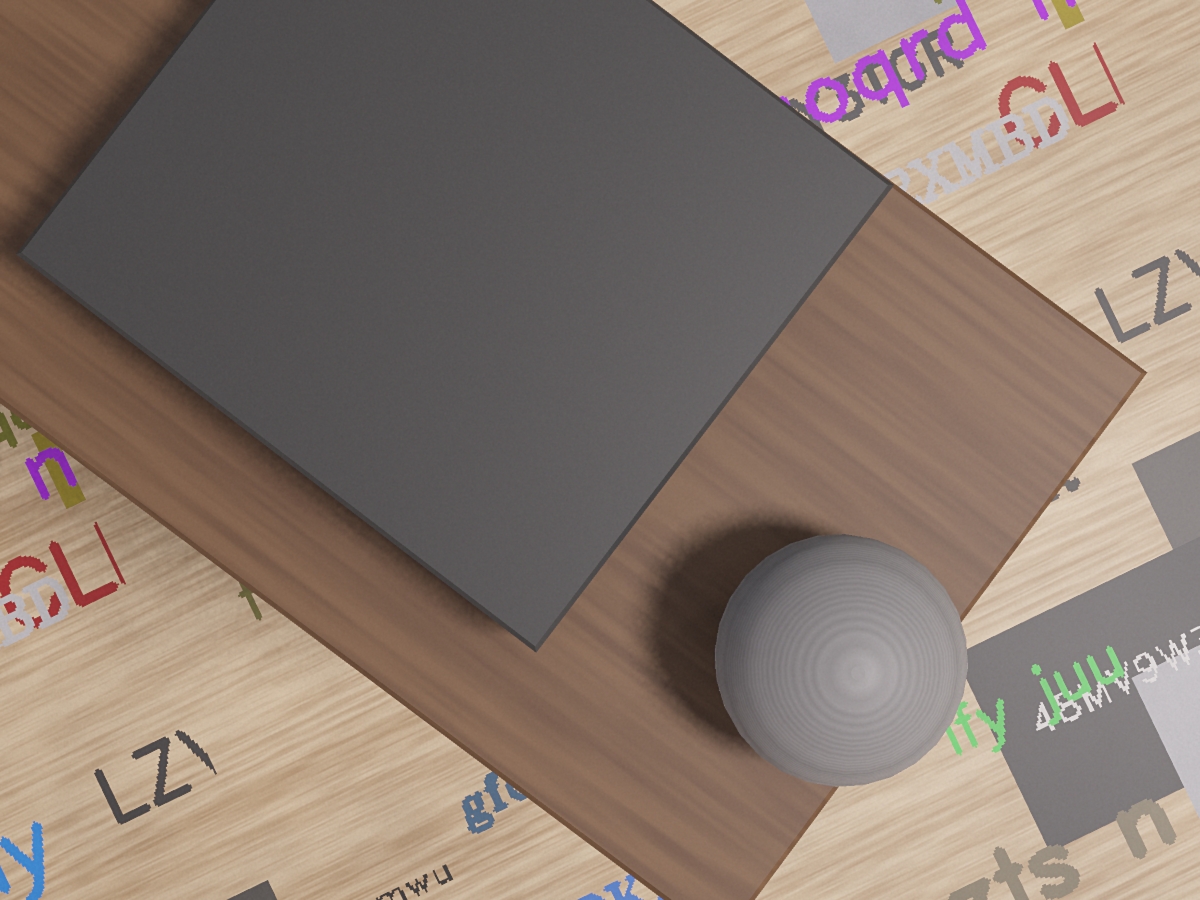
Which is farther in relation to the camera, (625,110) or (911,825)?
(911,825)

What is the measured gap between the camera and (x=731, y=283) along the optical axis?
0.29m

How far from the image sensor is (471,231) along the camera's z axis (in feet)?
0.95

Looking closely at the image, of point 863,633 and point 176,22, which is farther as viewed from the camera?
point 176,22

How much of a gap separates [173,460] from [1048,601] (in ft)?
1.29

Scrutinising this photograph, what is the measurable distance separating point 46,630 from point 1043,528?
1.119 ft

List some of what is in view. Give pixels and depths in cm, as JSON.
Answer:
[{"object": "box", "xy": [461, 260], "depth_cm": 29.1}]

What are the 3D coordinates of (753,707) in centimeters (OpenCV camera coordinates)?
(2.3, 3.9, 28.4)

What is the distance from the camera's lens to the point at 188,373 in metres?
0.29

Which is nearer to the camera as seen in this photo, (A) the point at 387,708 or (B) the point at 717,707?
(B) the point at 717,707

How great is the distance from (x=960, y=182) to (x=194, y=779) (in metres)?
0.33

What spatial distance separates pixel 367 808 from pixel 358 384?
1.211 ft

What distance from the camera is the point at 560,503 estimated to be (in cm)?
29.0

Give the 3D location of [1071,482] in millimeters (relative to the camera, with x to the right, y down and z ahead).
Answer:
(161, 11, 634)

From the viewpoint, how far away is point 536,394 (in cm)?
29.0

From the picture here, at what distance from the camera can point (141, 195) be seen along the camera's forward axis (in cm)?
29.1

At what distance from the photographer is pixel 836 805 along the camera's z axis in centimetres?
63.3

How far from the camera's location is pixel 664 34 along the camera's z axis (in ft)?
0.95
